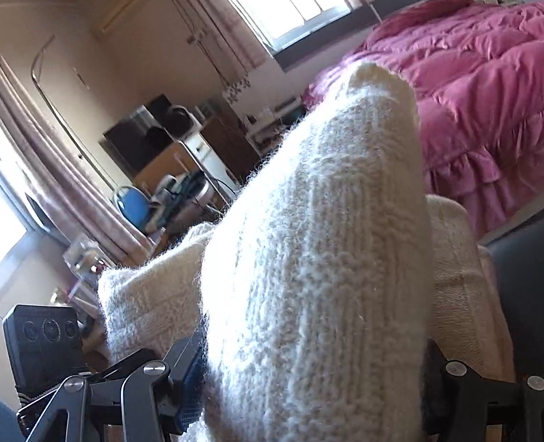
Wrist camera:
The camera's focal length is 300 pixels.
(1) With pixel [352, 38] as zero, what's the depth of pixel [158, 93] (cm)?
Solution: 35 centimeters.
(2) With pixel [164, 217] as zero, what's the depth of pixel [202, 81] (cm)?
Solution: 99 centimeters.
(3) With pixel [376, 206] as zero, what's the depth of pixel [172, 79] (cm)?
Solution: 212 centimeters.
(4) Depth to pixel [232, 159], please. Use cm.
Solution: 209 centimeters.
(5) what's the real distance pixel [232, 159] to pixel [164, 217]
Use cm.
Solution: 98 centimeters.
